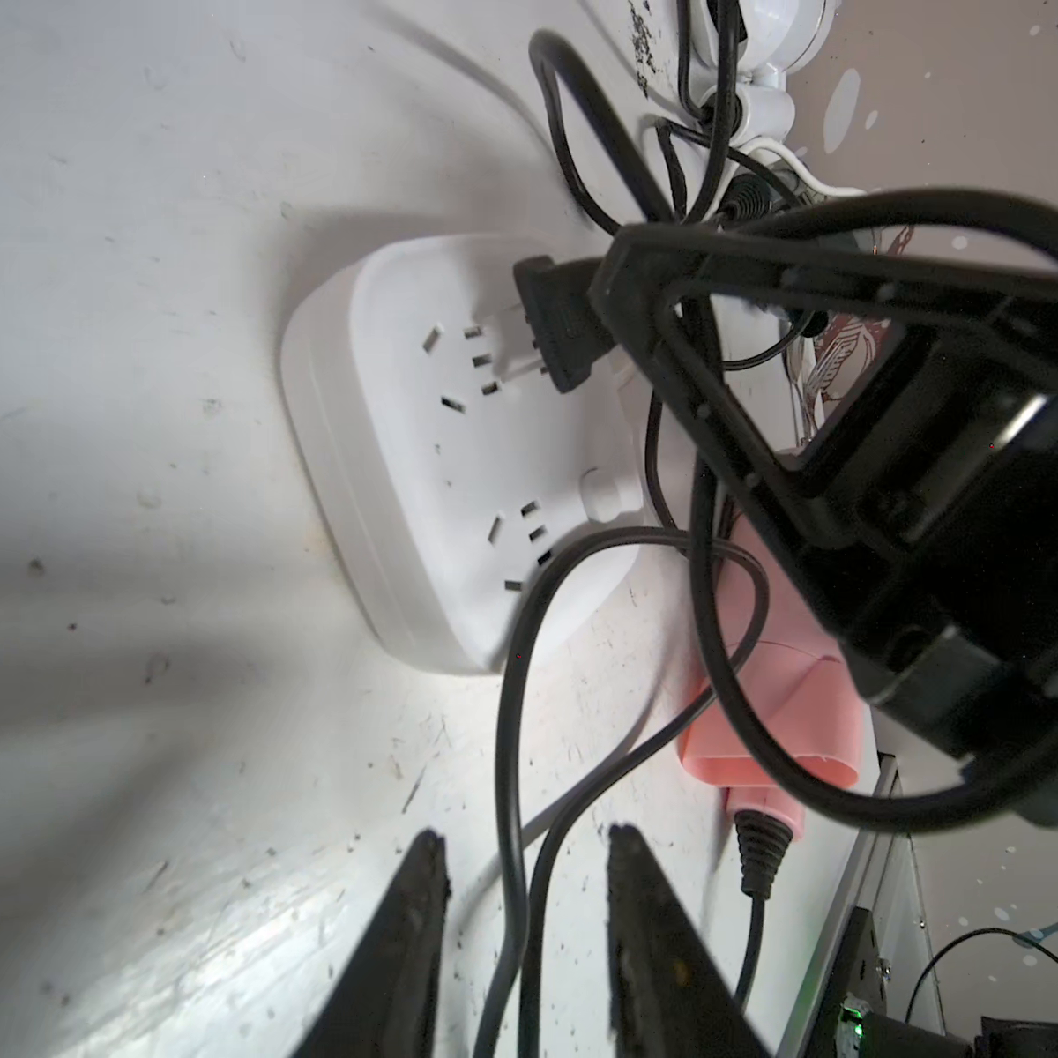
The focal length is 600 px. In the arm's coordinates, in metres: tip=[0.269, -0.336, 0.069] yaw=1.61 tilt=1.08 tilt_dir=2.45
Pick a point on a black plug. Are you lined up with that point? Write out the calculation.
Black plug: pixel (553, 320)
Going straight down, the gripper lands at: (325, 807)
Error right in the picture ≈ 0.007 m
Error up in the picture ≈ 0.093 m
Picture right, in the arm's axes = (cos(yaw), sin(yaw)) = (cos(1.61), sin(1.61)) = (-0.039, 0.999)
Picture up, in the arm's axes = (-sin(yaw), cos(yaw)) = (-0.999, -0.039)
Move = error right × picture right + error up × picture up = 0.007 × (-0.039, 0.999) + 0.093 × (-0.999, -0.039) = (-0.093, 0.003) m
Goal = tip + move = (0.269, -0.336) + (-0.093, 0.003) = (0.176, -0.333) m
Length of the move = √((-0.093)² + 0.003²) = 0.093 m
Lined up (within 0.02 m)? 0.093 ≥ 0.02, so no
